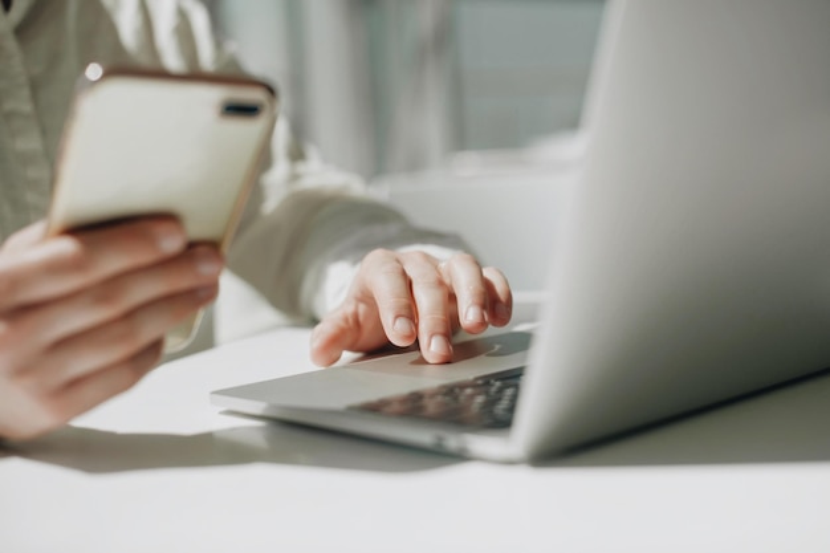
How much distance separates the camera from the point at (646, 198)?
(A) 0.141 m
(B) 0.227 m
(C) 0.366 m
(C) 0.366 m
How much distance separates the camera from the smartphone at (162, 154)?
(A) 0.234 m
(B) 1.300 m
(C) 0.414 m
(D) 0.733 m
(C) 0.414 m
How much distance separates the camera from the point at (602, 434)?
(A) 0.140 m
(B) 0.199 m
(C) 0.402 m
(D) 0.283 m
(C) 0.402 m
